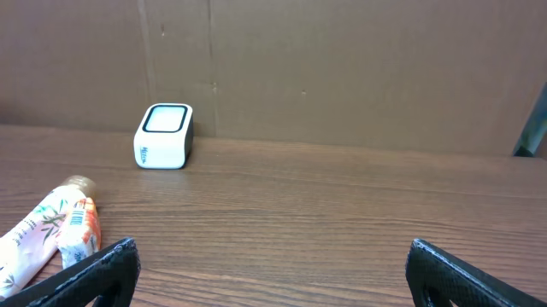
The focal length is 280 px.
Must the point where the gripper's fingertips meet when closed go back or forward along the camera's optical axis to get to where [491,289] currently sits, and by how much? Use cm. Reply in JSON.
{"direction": "back", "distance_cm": 3.4}

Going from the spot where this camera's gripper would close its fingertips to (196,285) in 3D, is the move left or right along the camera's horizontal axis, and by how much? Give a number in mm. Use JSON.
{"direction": "left", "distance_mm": 79}

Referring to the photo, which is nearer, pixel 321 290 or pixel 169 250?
pixel 321 290

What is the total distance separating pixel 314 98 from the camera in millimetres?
598

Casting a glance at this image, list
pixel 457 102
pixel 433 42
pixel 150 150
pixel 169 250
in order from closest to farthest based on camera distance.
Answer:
1. pixel 169 250
2. pixel 150 150
3. pixel 433 42
4. pixel 457 102

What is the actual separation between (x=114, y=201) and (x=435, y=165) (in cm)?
59.0

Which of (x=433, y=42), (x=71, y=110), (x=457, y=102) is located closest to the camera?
(x=433, y=42)

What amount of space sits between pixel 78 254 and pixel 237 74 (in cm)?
43.0

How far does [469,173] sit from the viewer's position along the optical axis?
1.756 feet

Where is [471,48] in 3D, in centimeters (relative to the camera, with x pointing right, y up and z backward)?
(38.6, 20.2, -52.9)

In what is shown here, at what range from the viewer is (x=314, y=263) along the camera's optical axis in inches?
12.71

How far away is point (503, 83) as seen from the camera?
0.552 m

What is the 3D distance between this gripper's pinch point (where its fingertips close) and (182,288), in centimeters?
23.8

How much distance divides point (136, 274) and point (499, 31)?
2.253 feet

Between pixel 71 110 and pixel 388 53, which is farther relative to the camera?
pixel 71 110

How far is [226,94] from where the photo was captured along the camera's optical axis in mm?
611

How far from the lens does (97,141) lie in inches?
23.78

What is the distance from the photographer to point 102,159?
535 millimetres

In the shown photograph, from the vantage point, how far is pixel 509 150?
61.3 cm

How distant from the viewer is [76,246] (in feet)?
0.906

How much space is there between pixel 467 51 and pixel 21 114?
1.012 m

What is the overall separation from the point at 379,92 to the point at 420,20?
0.485ft

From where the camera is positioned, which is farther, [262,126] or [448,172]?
[262,126]

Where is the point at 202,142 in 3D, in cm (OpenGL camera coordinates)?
(-15.2, 2.1, -61.9)

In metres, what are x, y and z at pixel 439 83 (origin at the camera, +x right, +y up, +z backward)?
(0.345, 0.142, -0.563)

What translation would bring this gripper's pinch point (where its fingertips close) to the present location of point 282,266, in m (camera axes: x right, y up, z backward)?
(0.013, -0.096, -0.223)

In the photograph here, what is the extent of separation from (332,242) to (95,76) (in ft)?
2.014
